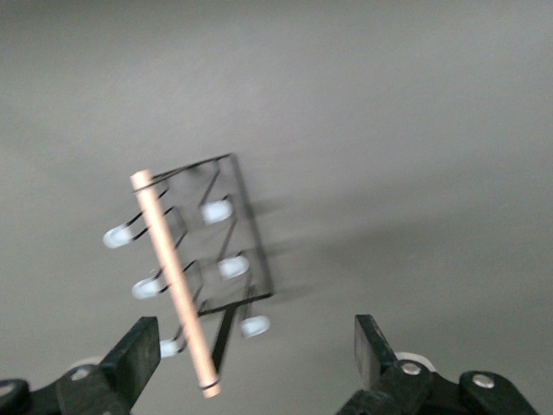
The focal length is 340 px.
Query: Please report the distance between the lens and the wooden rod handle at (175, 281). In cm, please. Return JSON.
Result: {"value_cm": 33.0}
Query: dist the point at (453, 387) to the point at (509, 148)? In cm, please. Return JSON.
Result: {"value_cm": 48.5}
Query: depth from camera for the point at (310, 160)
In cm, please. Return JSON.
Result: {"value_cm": 47.6}
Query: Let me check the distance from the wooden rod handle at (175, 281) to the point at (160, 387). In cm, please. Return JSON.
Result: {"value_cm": 32.8}
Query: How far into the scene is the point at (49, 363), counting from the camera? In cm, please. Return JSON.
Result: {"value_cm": 53.8}
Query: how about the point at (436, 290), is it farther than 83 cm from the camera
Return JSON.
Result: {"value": false}
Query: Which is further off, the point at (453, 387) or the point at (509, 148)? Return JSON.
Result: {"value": "point at (509, 148)"}
